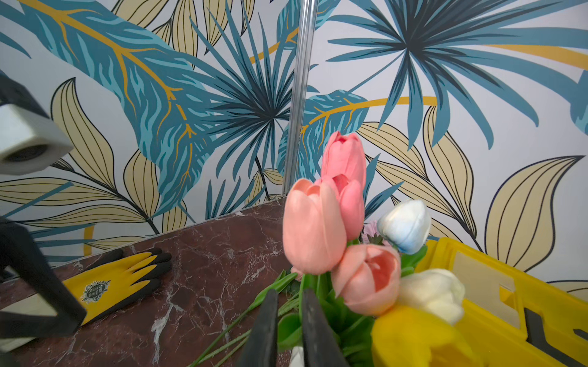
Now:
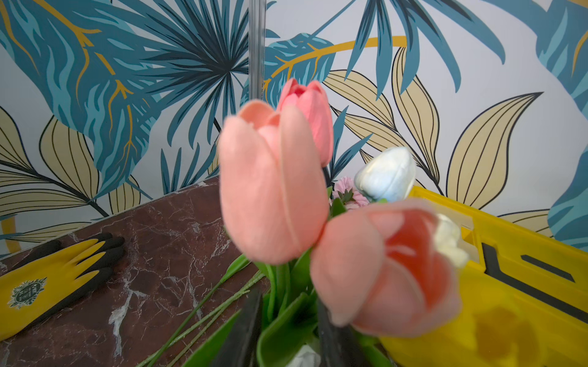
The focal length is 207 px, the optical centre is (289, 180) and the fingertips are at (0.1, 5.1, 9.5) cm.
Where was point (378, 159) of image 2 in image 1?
[398, 209]
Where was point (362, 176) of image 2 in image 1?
[385, 223]
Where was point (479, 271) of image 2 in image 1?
[519, 338]
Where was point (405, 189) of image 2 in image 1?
[422, 238]
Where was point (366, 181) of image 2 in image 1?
[388, 228]
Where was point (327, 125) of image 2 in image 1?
[362, 169]
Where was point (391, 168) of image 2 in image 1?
[410, 218]
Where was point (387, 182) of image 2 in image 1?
[408, 231]
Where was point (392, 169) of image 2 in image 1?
[411, 219]
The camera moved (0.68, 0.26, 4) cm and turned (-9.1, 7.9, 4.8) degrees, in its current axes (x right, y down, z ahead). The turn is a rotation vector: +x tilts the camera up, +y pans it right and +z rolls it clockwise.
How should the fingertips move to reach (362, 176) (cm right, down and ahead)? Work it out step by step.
In image 1: (385, 223)
Lens distortion: small
Corrected for the turn = (385, 223) rotated by (9.1, -7.9, -4.8) degrees = (353, 182)
Disparity in x = 353 - 362 = -9 px, too small to triangulate
Depth by eye ≈ 14.4 cm
Right of the camera = (x - centre x) · depth / focal length = (362 - 289) · 14.4 / 207 = 5.1 cm
Down from the camera = (y - centre y) · depth / focal length = (176 - 180) · 14.4 / 207 = -0.3 cm
From the fingertips = (right, down, depth) - fingertips = (5.1, -0.3, 14.4) - (0.1, 5.1, 9.5) = (5.0, -5.4, 4.9) cm
Would closing now pinch that exact spot? no
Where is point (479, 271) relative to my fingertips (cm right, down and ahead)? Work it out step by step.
In image 1: (519, 338)
Lens distortion: small
Corrected for the turn = (519, 338) rotated by (9.1, -7.9, -4.8) degrees = (456, 262)
Disparity in x = 456 - 479 = -23 px
Pixels from centre = 456 - 289 = 167 px
Depth = (focal length · move right - pixels from centre · move ahead) / disparity = (207 · 0.68 - 167 · 4) / (-23) = (140.76 - 668) / (-23) = -527.24 / (-23) = 22.9 cm
Right of the camera ≈ 21.1 cm
Down from the camera ≈ 9.4 cm
From the fingertips = (right, down, depth) - fingertips = (21.1, 9.4, 22.9) - (0.1, 5.1, 9.5) = (21.0, 4.3, 13.4) cm
Would closing now pinch that exact spot? no
